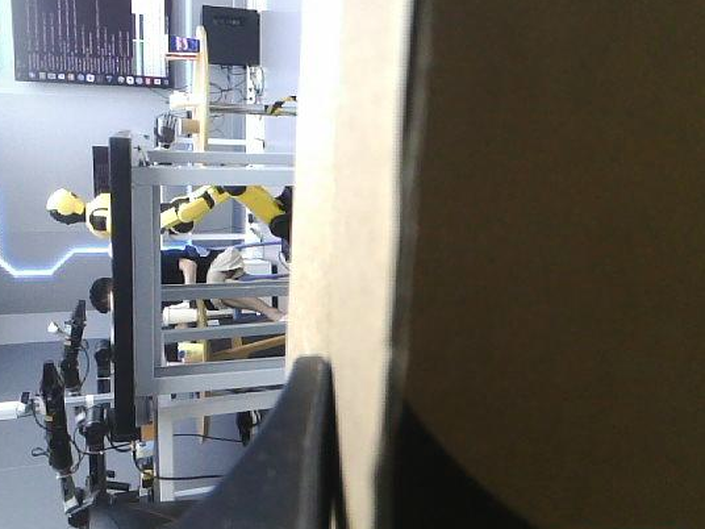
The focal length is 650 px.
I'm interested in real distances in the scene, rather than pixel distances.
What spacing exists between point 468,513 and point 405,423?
0.072 ft

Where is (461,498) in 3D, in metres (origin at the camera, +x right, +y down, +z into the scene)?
(0.012, 0.026, 0.074)

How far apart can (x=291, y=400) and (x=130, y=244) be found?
1.651 ft

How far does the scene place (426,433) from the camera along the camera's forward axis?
9.0cm

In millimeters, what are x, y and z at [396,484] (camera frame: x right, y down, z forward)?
(5, 26, 78)

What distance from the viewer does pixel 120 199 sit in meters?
0.556

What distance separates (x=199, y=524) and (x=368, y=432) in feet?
0.089

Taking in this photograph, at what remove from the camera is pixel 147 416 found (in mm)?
618

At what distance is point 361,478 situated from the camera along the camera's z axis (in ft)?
0.277

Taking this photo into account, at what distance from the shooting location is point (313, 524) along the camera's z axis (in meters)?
0.070

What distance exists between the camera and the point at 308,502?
74 mm

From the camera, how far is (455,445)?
98 millimetres

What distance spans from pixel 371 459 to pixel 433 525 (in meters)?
0.016

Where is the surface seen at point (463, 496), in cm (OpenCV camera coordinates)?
(1.2, 2.6, 7.5)

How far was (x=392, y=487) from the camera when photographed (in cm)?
7.7

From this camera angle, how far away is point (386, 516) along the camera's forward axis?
2.83 inches
